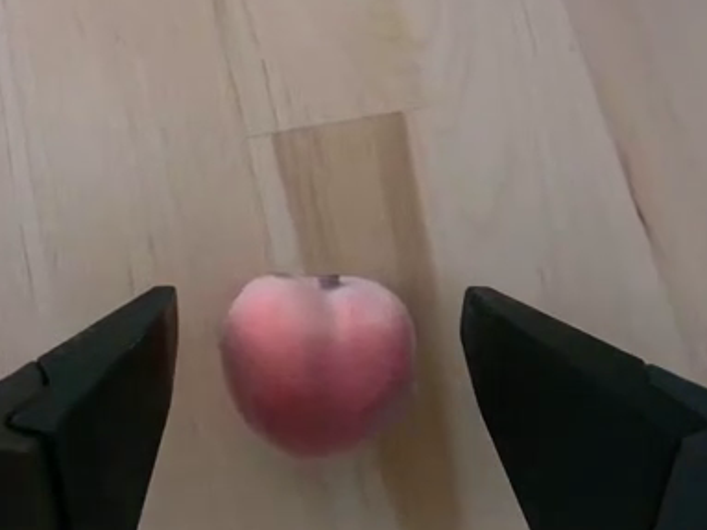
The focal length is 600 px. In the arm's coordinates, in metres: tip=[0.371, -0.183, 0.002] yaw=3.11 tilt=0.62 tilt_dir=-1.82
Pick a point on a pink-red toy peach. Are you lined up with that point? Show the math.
Pink-red toy peach: pixel (318, 361)
Going straight down, the gripper lands at: (332, 319)
Offset right in the image ≈ -0.005 m
Offset up in the image ≈ -0.007 m
Image right, in the arm's axes = (cos(yaw), sin(yaw)) = (cos(3.11), sin(3.11)) = (-1.000, 0.032)
Image up, in the arm's axes = (-sin(yaw), cos(yaw)) = (-0.032, -1.000)
Move = offset right × image right + offset up × image up = -0.005 × (-1.000, 0.032) + (-0.007) × (-0.032, -1.000) = (0.005, 0.007) m
Goal = tip + move = (0.371, -0.183) + (0.005, 0.007) = (0.376, -0.176) m
Distance to move = √(0.005² + 0.007²) = 0.009 m
Lined up (within 0.02 m)? 0.009 < 0.02, so yes
